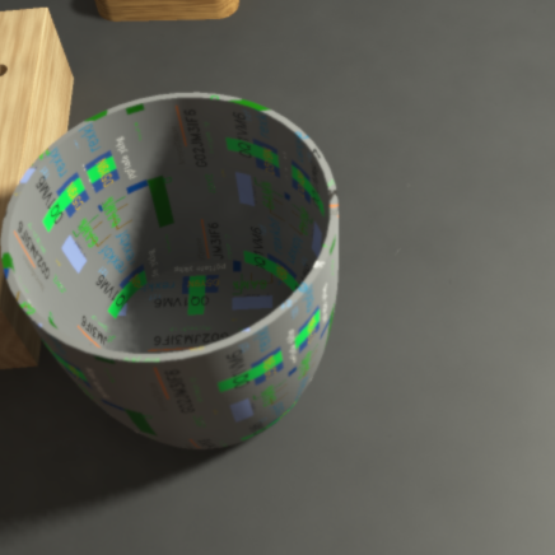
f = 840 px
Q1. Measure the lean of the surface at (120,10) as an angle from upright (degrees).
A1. 0

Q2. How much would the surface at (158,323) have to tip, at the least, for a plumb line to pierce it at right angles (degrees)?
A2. 0

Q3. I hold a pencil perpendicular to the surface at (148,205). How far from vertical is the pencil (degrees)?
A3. 83

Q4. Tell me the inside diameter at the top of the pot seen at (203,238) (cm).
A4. 11

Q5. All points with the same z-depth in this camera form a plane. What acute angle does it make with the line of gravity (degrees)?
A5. 56

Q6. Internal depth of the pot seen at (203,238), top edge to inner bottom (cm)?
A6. 9

